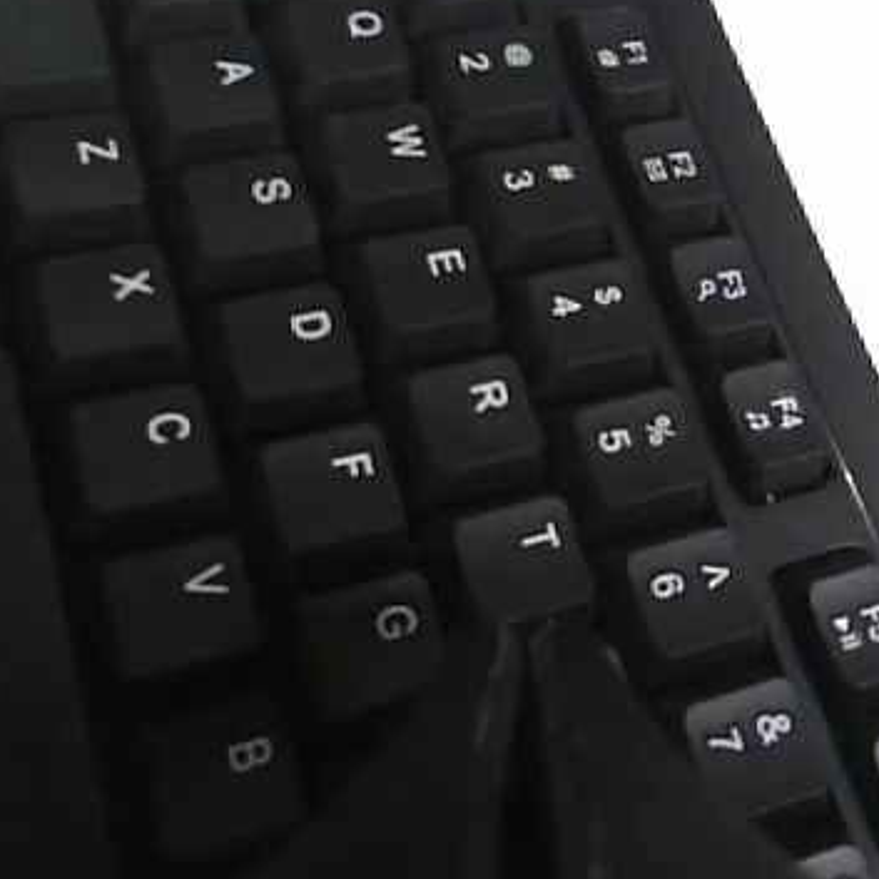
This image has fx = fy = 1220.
Am I to the right of the keyboard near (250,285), meaning I should slide left? Write 1 for yes and 0 for no.
Answer:
1
Ignoring left-right and up-down, how far ahead of the fingers along the tool axis is the keyboard? No need to be exact.
Answer:
47 mm.
